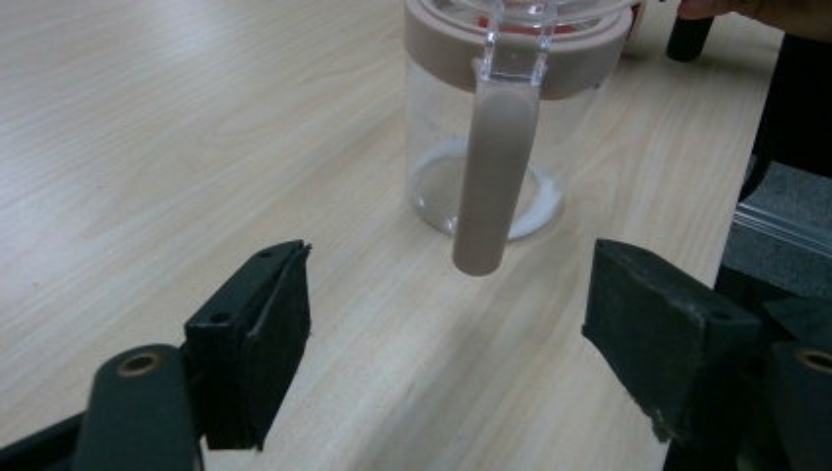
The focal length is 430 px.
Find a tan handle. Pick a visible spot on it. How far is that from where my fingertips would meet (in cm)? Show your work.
Where the fingertips would meet: pixel (452, 264), depth ≈ 11.4 cm
Tan handle: pixel (507, 103), depth ≈ 11.7 cm
Ahead = object depth - fingertip depth = 11.7 - 11.4 = 0.3 cm
Right of the fingertips ≈ 1.5 cm
Down from the fingertips ≈ -4.4 cm
Straight-line distance = sqrt(ahead^2 + right^2 + down^2) = sqrt(0.3^2 + 1.5^2 + (-4.4)^2) = 4.7 cm
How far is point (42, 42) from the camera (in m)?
0.308
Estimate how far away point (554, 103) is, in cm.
14.3
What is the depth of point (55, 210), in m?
0.202
